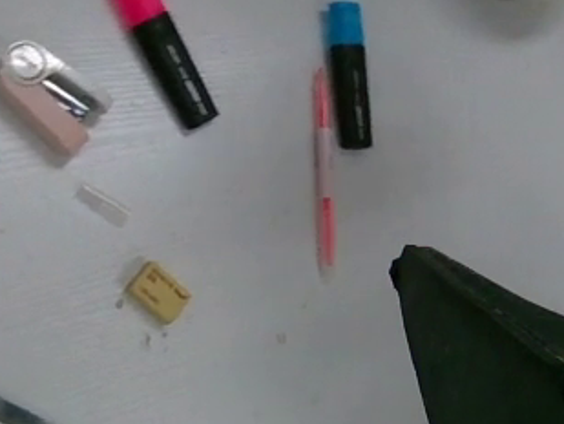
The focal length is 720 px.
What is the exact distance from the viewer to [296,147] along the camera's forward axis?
1.597 feet

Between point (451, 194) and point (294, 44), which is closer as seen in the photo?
point (294, 44)

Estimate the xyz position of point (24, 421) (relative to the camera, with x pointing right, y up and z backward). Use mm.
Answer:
(-137, -111, -373)

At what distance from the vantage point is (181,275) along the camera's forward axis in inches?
17.01

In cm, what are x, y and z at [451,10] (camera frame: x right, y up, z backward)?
(13.5, 16.2, -58.0)

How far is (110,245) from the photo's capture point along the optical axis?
0.412m

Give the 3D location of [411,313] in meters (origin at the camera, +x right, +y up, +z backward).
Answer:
(0.026, -0.020, -0.147)

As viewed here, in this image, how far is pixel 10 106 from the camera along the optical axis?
1.269 feet

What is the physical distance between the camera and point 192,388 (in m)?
0.426

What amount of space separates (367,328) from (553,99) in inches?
10.84

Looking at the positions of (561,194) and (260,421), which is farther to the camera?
(561,194)

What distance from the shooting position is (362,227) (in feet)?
1.653

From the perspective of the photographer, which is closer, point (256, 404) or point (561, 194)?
point (256, 404)

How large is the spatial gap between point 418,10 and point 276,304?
0.261 metres

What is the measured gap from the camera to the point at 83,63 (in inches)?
16.48

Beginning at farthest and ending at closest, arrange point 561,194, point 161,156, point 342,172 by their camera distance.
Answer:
point 561,194
point 342,172
point 161,156

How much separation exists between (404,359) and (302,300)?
8.9cm

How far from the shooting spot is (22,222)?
15.31 inches

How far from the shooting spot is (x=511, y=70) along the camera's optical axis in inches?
23.72

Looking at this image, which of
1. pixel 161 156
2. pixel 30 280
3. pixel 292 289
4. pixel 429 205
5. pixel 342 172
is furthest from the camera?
pixel 429 205

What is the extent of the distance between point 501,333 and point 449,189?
0.458m

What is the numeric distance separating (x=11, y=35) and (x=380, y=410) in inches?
13.20

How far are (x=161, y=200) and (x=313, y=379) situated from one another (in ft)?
0.497
